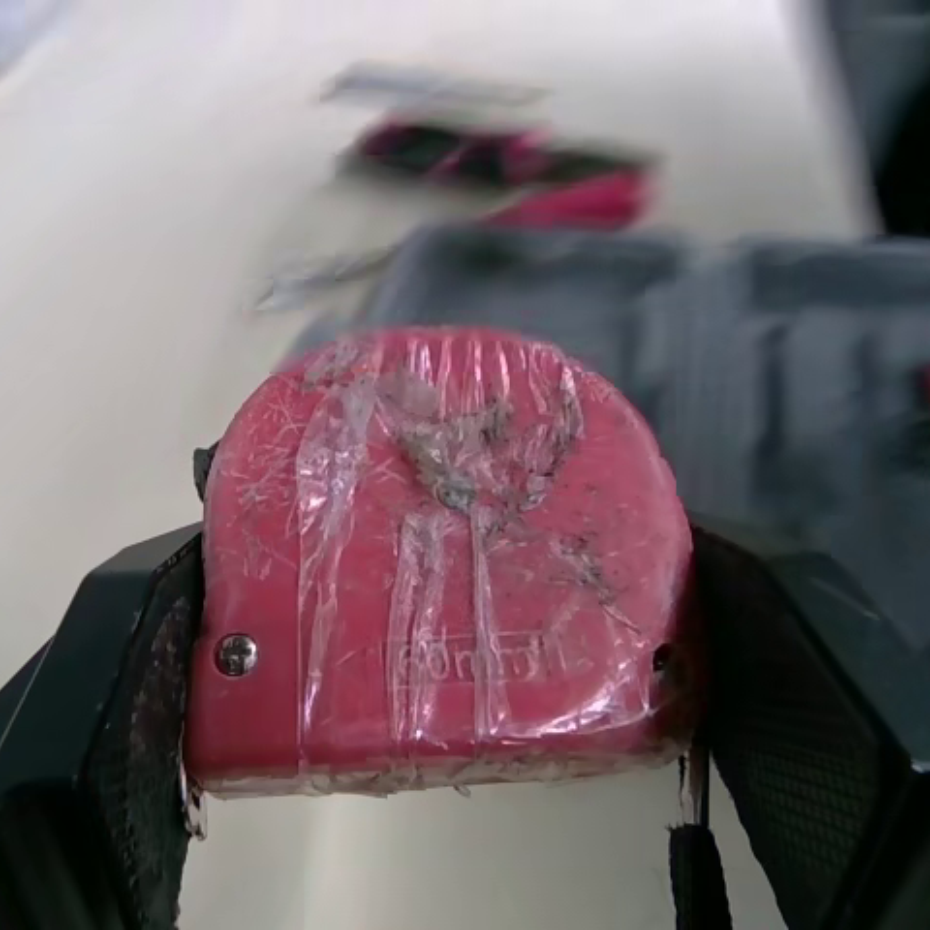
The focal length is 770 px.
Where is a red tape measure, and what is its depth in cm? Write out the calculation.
Pixel: (434, 564)
Endpoints: (204, 560), (690, 560)
Apparent span = 690 − 204 = 486 px
Real span ≈ 5.3 cm
Depth = focal length × real span / apparent span = 770 × 5.3 / 486 = 8.4 cm
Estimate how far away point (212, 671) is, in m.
0.08
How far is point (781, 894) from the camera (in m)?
0.07
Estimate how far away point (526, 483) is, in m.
0.09
